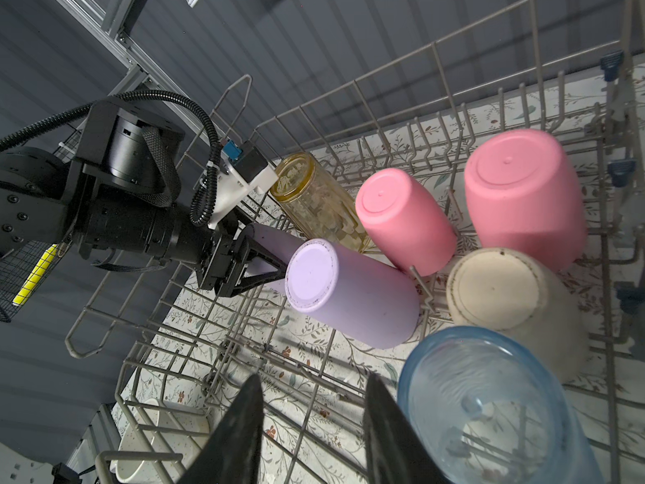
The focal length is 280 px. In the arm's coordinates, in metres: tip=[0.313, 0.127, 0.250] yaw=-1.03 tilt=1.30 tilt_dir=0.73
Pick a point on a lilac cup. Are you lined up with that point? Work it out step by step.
Lilac cup: at (345, 288)
Spot straight below the gripper: (471, 465)
Offset right in the image ≈ -0.025 m
Offset up in the image ≈ 0.092 m
Image right, in the arm's axes = (cos(yaw), sin(yaw)) = (cos(-1.03), sin(-1.03)) = (0.515, -0.857)
Image up, in the arm's axes = (-sin(yaw), cos(yaw)) = (0.857, 0.515)
Move = offset right × image right + offset up × image up = -0.025 × (0.515, -0.857) + 0.092 × (0.857, 0.515) = (0.066, 0.069) m
New position = tip + move = (0.313, 0.127) + (0.066, 0.069) = (0.379, 0.196) m
Distance to move = √(0.066² + 0.069²) = 0.095 m
Lined up (within 0.02 m)? 0.095 ≥ 0.02, so no
